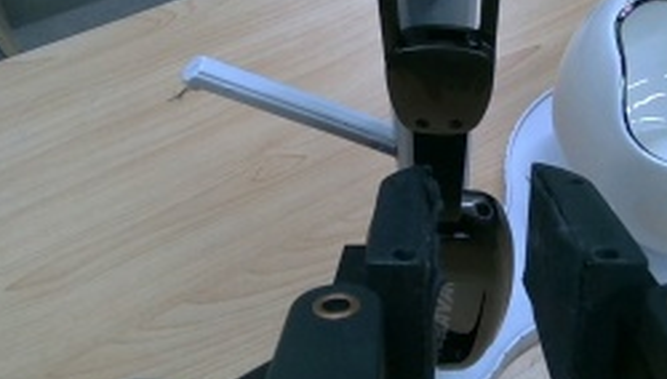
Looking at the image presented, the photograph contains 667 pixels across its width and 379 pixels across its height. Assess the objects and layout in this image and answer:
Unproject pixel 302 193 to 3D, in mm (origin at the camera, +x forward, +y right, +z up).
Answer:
(311, -15, -2)

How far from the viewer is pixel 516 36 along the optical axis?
1.201ft

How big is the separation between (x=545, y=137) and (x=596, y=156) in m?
0.088

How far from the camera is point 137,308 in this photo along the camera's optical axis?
28.3 cm

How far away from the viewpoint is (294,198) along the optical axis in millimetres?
309

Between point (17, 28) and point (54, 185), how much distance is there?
4.067ft

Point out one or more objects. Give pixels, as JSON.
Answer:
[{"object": "glossy black spoon", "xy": [444, 86]}]

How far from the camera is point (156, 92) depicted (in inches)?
14.66

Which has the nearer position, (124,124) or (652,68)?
(652,68)

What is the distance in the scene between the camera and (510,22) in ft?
1.232

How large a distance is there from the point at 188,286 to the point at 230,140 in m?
0.092

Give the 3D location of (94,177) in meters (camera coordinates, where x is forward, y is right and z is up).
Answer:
(0.336, -0.128, 0.007)

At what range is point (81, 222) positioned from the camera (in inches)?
12.53

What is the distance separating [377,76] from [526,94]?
9.3 cm

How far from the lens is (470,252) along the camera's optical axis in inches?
4.96

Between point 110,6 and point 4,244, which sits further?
point 110,6

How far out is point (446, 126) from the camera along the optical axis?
0.351 feet

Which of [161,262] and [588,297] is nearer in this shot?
[588,297]
